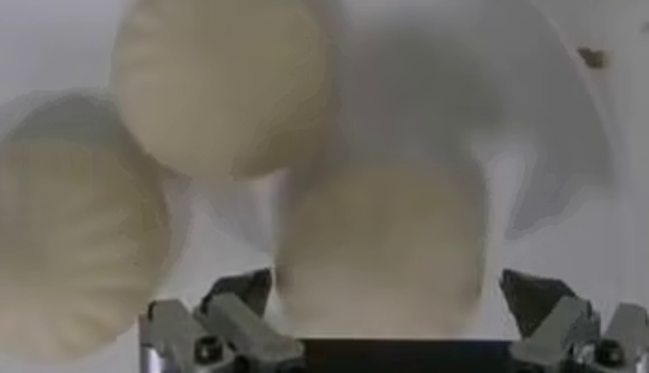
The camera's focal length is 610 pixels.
### Could you estimate how far the spot at (161, 163) is from the camera? Use m. Answer in a sentence.
Looking through the camera, the spot at (161, 163) is about 0.241 m away.

### Could you work out the distance between the spot at (553, 226) and the spot at (537, 21)? Use m. Answer in a sentence.
A straight line from the spot at (553, 226) to the spot at (537, 21) would be 0.084 m long.

### What's the straight distance from the spot at (538, 266) over to the spot at (161, 163)? Use m. Answer in a sentence.
The Euclidean distance from the spot at (538, 266) to the spot at (161, 163) measures 0.160 m.

### Find the depth of the spot at (563, 120). Use m. Answer in a sentence.
The distance between the lens and the spot at (563, 120) is 0.242 m.

### Estimate how far from the lens the spot at (544, 111) is. Use m. Answer in a sentence.
The estimated depth of the spot at (544, 111) from the camera is 0.241 m.

